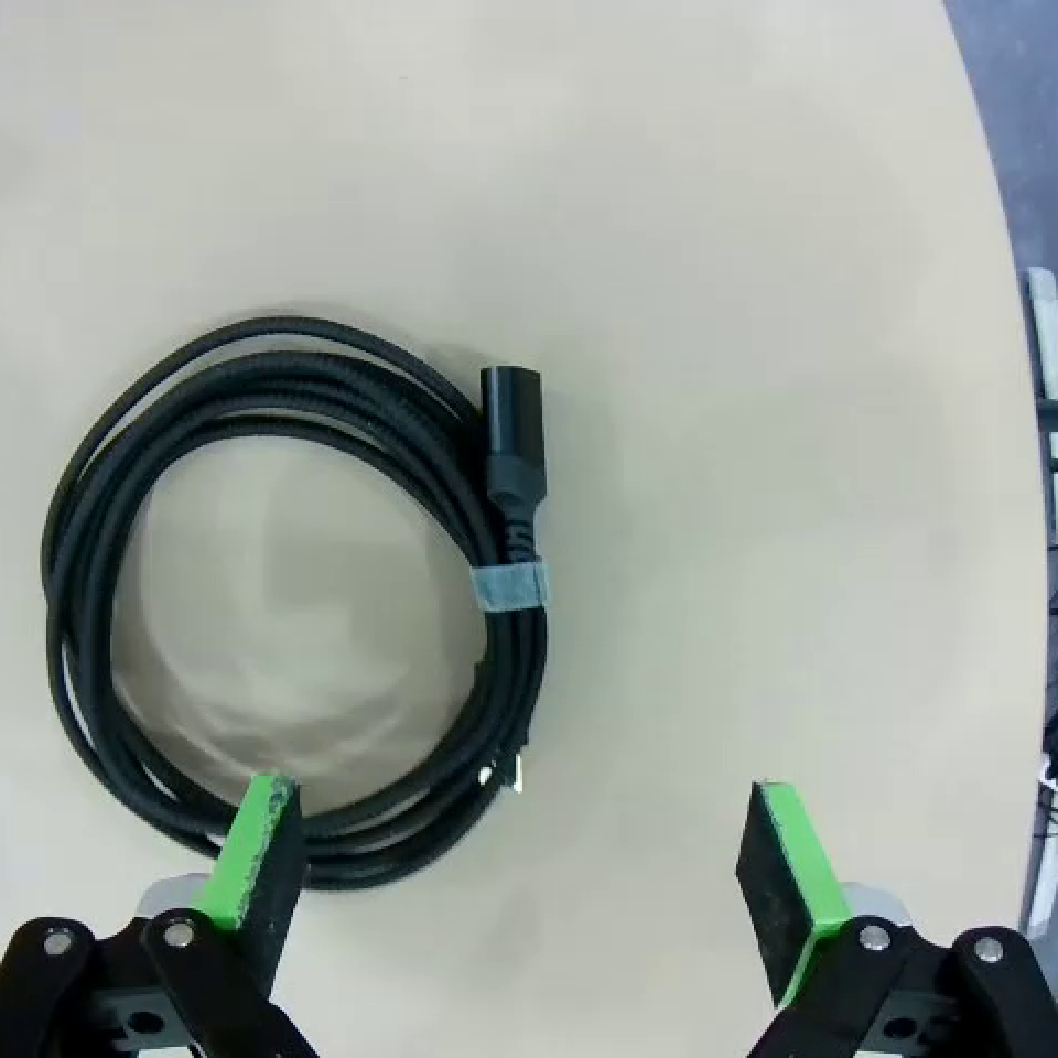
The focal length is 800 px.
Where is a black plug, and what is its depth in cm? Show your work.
Location: (512, 395)
Edge pixels: (510, 366), (519, 559)
Span in the image = √((519 - 510)² + (559 - 366)²) = 193 px
Actual span ≈ 4.5 cm
Distance from the camera = focal length × actual span / span in the image = 800 × 4.5 / 193 = 18.7 cm
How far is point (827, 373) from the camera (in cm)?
20.9
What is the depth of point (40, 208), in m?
0.18
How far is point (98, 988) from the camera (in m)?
0.08
